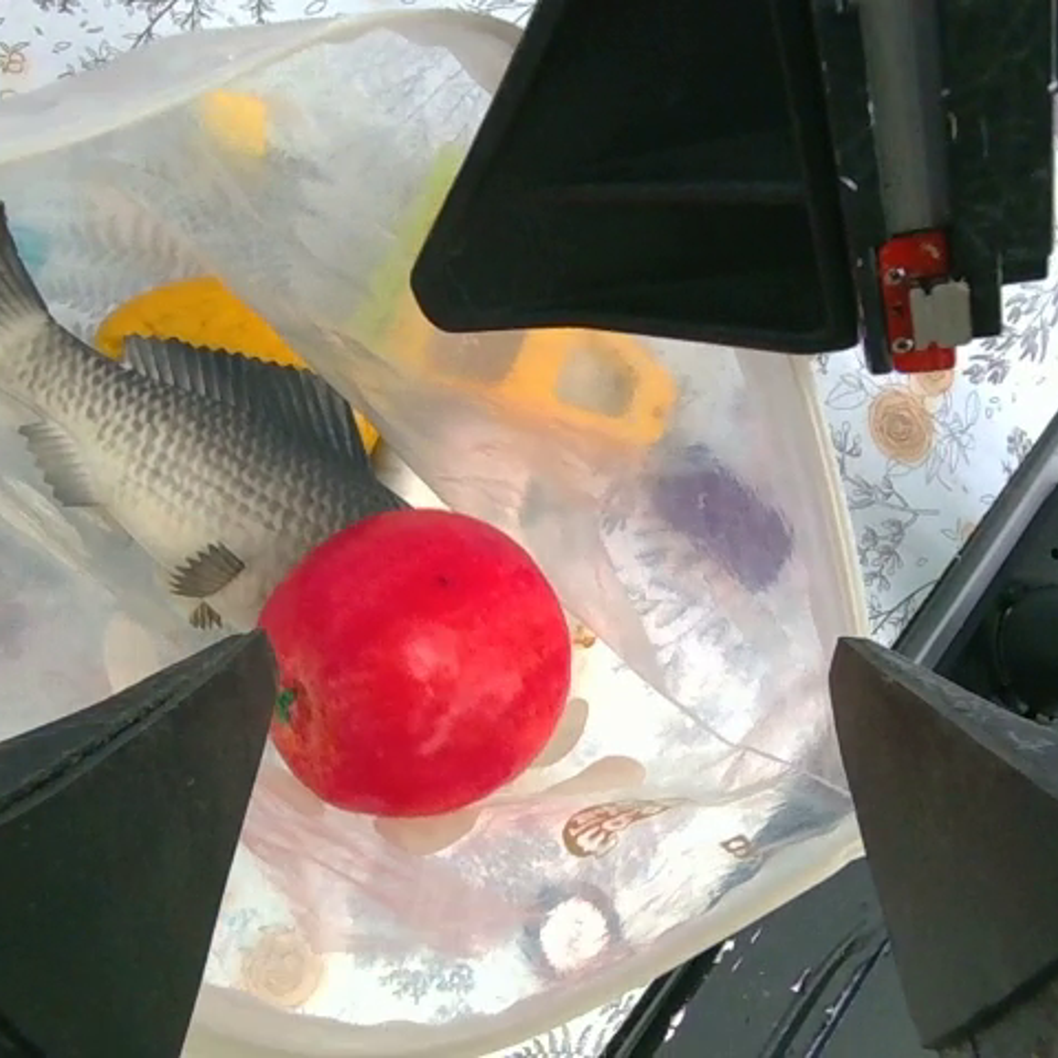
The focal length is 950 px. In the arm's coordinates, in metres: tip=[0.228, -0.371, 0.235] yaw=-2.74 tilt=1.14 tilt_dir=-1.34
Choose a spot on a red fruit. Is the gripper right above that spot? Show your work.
Red fruit: pixel (417, 629)
Where the gripper would land: (440, 691)
Offset right in the image ~ -0.005 m
Offset up in the image ~ 0.013 m
Image right, in the arm's axes = (cos(yaw), sin(yaw)) = (cos(-2.74), sin(-2.74)) = (-0.920, -0.391)
Image up, in the arm's axes = (-sin(yaw), cos(yaw)) = (0.391, -0.920)
Move = offset right * image right + offset up * image up = -0.005 * (-0.920, -0.391) + 0.013 * (0.391, -0.920) = (0.010, -0.010) m
Goal = tip + move = (0.228, -0.371) + (0.010, -0.010) = (0.238, -0.381) m
Distance to move = sqrt(0.010**2 + (-0.010)**2) = 0.014 m
Lined up (within 0.02 m)? 0.014 < 0.02, so yes
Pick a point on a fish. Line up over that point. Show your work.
Fish: pixel (190, 439)
Where the gripper would land: (440, 691)
Offset right in the image ~ -0.059 m
Offset up in the image ~ 0.068 m
Image right, in the arm's axes = (cos(yaw), sin(yaw)) = (cos(-2.74), sin(-2.74)) = (-0.920, -0.391)
Image up, in the arm's axes = (-sin(yaw), cos(yaw)) = (0.391, -0.920)
Move = offset right * image right + offset up * image up = -0.059 * (-0.920, -0.391) + 0.068 * (0.391, -0.920) = (0.081, -0.039) m
Goal = tip + move = (0.228, -0.371) + (0.081, -0.039) = (0.309, -0.410) m
Distance to move = sqrt(0.081**2 + (-0.039)**2) = 0.090 m
Lined up already (within 0.02 m)? 0.090 >= 0.02, so no
